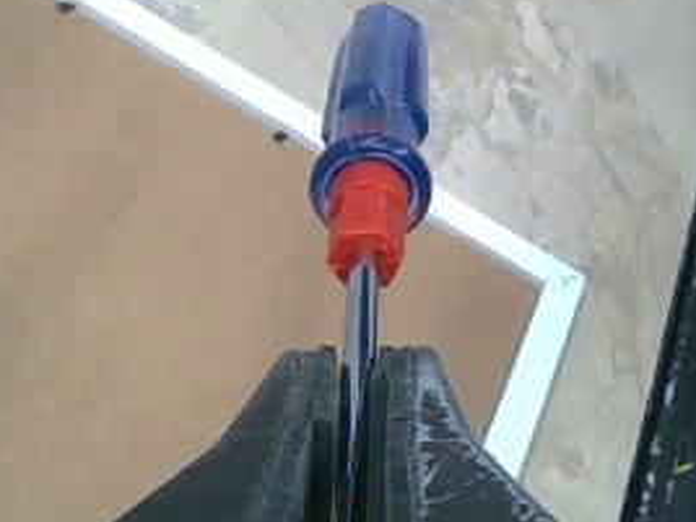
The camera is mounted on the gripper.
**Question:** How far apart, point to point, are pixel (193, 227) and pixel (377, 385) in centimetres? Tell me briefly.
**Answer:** Somewhere around 27.5 cm.

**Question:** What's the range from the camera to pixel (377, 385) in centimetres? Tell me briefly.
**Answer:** Approximately 12.8 cm.

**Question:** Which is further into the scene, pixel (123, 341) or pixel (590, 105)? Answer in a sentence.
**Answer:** Pixel (590, 105) is the more distant one.

